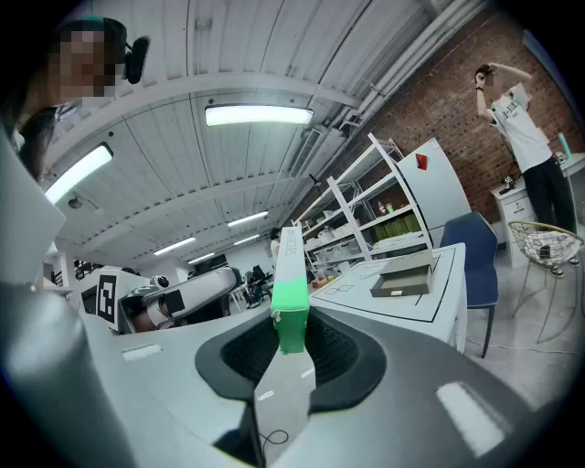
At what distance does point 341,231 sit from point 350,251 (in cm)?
40.3

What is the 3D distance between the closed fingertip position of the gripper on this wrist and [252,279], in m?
4.734

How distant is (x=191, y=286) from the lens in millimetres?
115

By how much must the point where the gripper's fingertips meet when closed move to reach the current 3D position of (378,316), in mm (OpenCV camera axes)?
(300, 218, 278)

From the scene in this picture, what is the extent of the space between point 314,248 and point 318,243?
0.211 m

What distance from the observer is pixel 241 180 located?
8.640 feet

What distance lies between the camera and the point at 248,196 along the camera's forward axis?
345.8 cm

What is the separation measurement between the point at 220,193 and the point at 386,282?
2.848 meters

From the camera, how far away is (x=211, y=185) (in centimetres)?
234.0

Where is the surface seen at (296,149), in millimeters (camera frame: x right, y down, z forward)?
(84, -1711, 2443)

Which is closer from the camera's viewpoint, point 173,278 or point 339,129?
point 339,129

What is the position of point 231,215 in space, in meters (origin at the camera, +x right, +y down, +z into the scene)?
(-1.853, -0.655, 3.998)

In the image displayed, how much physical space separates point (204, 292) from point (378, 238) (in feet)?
8.074

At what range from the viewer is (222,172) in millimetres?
2199

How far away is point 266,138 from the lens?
1907 millimetres

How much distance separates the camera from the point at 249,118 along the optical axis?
3.769 ft

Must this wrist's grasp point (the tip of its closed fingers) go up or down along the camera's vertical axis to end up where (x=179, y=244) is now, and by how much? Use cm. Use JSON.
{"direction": "down", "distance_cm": 15.5}

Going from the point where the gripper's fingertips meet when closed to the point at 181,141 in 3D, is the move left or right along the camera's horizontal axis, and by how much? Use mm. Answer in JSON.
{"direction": "left", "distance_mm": 1392}

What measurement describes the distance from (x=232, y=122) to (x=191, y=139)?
2.356 ft

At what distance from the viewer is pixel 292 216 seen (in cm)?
527.7

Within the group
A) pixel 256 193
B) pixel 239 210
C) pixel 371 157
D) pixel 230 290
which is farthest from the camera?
pixel 239 210

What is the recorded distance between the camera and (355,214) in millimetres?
2750

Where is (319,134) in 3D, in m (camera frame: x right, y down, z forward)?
(0.436, -1.640, 1.908)

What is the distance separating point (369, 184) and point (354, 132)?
3.113ft

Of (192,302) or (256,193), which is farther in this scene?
(256,193)

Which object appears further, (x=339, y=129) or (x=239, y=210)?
(x=239, y=210)

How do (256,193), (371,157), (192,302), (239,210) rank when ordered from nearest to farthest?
(192,302), (371,157), (256,193), (239,210)
